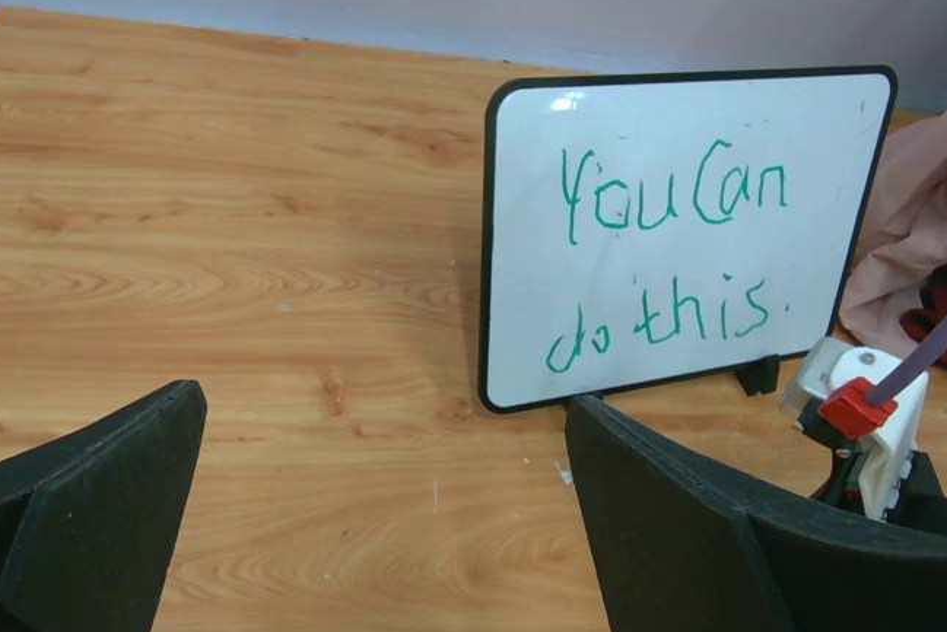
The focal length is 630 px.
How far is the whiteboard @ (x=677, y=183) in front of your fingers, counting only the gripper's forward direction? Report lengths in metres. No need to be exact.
0.24
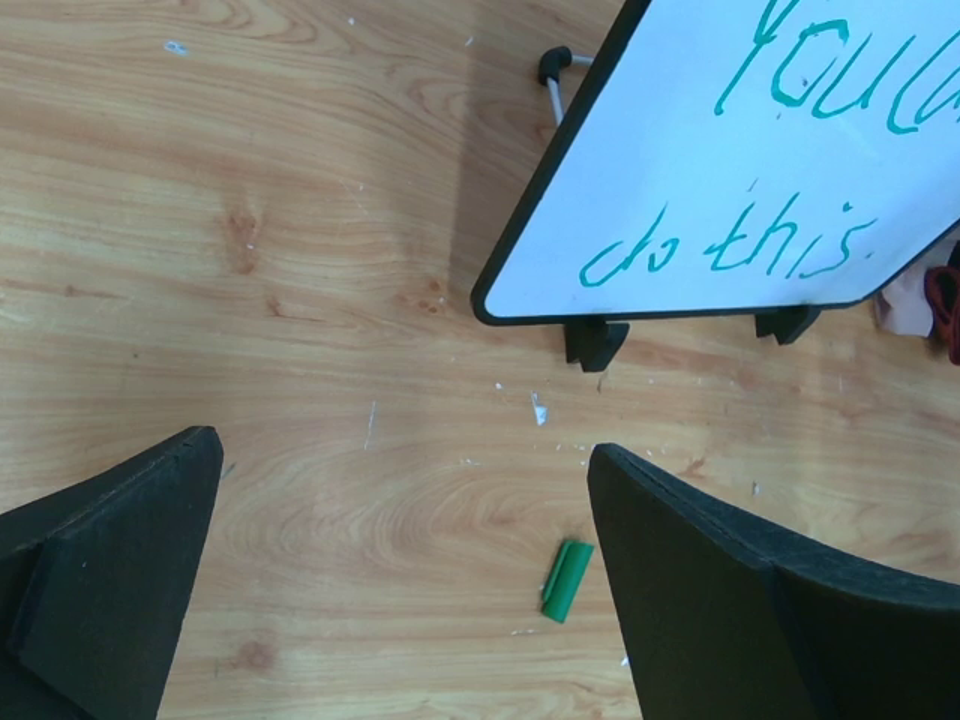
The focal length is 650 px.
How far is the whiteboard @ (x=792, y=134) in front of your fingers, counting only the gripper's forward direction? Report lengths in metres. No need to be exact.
0.15
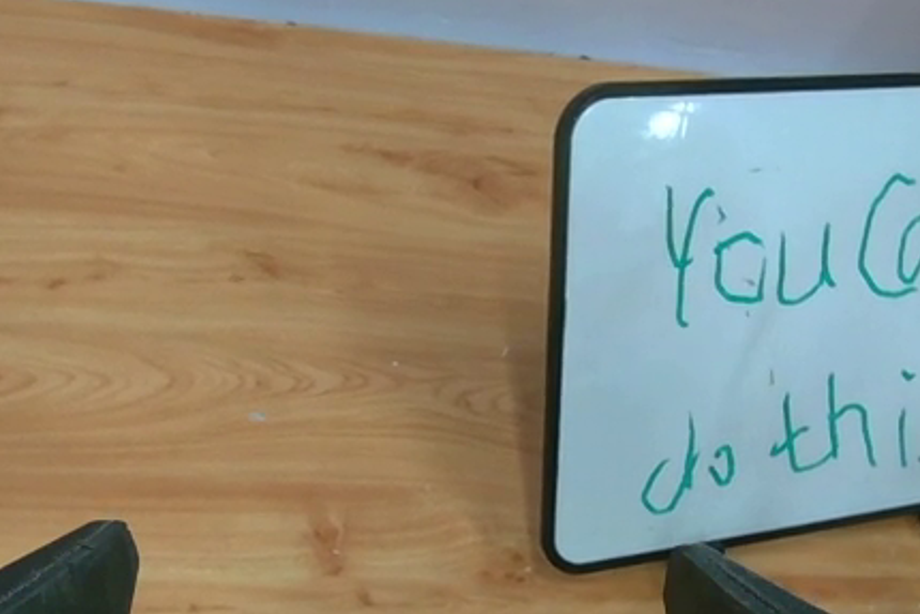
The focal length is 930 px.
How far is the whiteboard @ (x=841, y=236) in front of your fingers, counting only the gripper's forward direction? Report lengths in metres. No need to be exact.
0.24
